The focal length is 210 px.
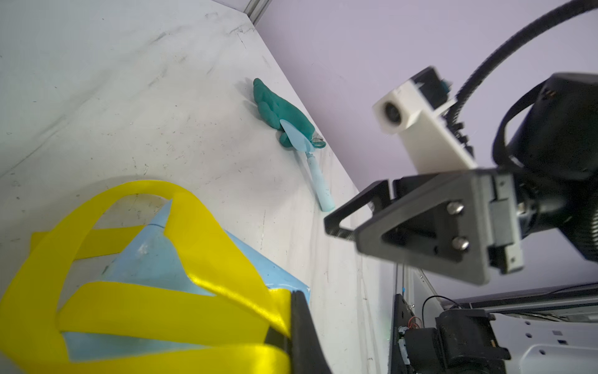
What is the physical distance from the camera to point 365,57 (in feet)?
1.713

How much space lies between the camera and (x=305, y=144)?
0.410 m

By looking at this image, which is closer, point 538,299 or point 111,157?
point 111,157

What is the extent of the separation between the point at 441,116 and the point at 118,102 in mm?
295

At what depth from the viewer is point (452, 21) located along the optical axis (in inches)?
16.97

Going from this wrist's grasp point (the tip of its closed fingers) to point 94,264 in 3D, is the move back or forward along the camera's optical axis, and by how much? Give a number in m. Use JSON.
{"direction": "forward", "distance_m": 0.059}

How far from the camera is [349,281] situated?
373 millimetres

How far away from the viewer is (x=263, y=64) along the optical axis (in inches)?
19.33

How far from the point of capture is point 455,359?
305 mm

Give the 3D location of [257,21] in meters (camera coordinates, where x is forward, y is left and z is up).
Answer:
(0.596, 0.105, 0.436)

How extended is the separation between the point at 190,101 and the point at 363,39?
1.455 ft

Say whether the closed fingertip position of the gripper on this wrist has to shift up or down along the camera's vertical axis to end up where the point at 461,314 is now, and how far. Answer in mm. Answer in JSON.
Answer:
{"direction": "down", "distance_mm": 150}

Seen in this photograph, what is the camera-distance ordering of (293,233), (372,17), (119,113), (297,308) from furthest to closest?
(372,17) → (293,233) → (119,113) → (297,308)

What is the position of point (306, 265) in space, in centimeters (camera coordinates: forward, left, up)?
(31.4, -1.8, -11.3)

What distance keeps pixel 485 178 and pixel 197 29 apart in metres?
0.449

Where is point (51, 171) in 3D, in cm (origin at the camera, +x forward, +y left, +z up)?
(15.9, 18.5, 1.0)

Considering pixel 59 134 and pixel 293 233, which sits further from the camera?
pixel 293 233

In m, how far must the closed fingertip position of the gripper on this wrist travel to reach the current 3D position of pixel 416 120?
0.143

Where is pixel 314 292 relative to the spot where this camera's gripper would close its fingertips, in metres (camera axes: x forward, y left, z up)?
(0.207, -0.030, -0.096)

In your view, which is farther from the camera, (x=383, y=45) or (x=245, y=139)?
(x=383, y=45)

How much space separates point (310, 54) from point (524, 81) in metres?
0.469

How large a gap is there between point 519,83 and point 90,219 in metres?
0.702

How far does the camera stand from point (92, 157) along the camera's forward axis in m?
0.181

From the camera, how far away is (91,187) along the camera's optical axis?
0.564 feet

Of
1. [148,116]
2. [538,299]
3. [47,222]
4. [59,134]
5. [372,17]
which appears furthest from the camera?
[538,299]

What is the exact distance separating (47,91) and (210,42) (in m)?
0.266

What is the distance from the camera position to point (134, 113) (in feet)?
0.732
